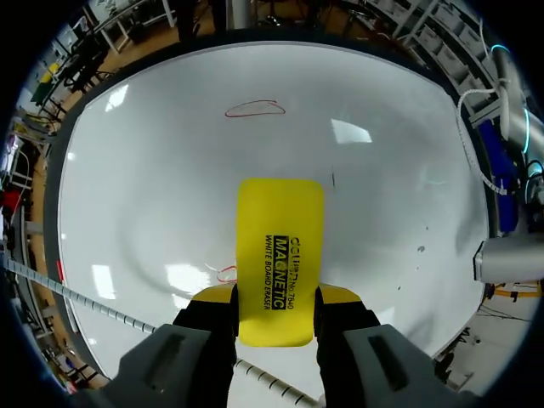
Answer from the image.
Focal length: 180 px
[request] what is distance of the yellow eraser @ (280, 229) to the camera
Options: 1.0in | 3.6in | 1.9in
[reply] 3.6in
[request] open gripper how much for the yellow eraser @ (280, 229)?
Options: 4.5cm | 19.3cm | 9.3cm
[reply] 4.5cm
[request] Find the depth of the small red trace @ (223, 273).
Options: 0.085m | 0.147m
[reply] 0.147m
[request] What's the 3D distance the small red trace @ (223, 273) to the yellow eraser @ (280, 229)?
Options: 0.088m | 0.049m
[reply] 0.088m
